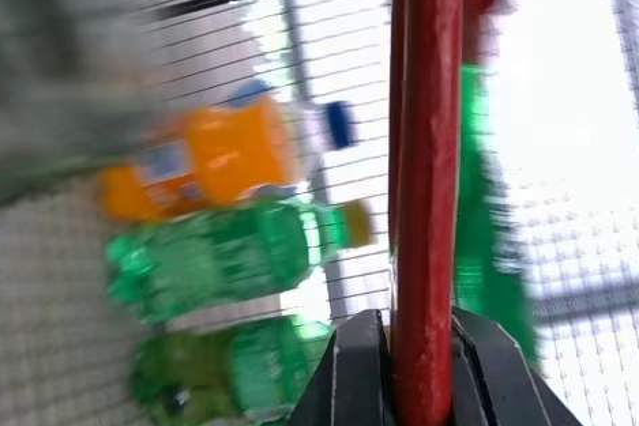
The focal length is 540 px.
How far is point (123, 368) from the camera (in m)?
0.330
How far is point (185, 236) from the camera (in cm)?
31.4
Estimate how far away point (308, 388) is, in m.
0.074
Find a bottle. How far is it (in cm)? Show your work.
Position in the image: (251, 370)
Edges: (226, 329), (238, 414)
Size in pixels = √((238 − 226)² + (414 − 329)²) = 86 px
True size ≈ 5.4 cm
Depth = focal length × true size / size in pixels = 540 × 5.4 / 86 = 33.9 cm
